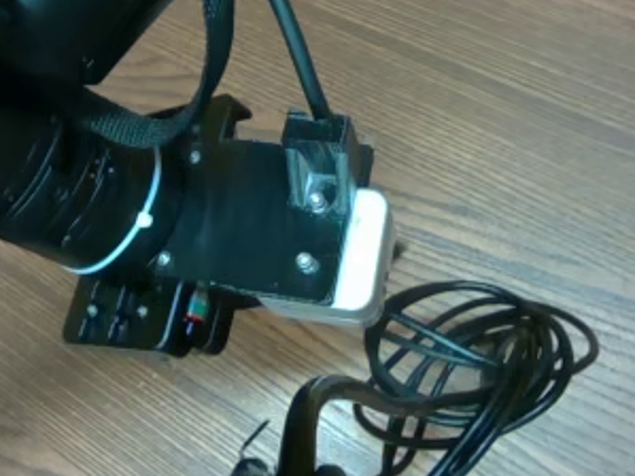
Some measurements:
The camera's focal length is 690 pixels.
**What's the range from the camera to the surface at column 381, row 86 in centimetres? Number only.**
50.6

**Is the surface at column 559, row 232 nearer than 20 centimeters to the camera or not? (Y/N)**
N

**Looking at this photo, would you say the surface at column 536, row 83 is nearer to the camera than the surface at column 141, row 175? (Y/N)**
N

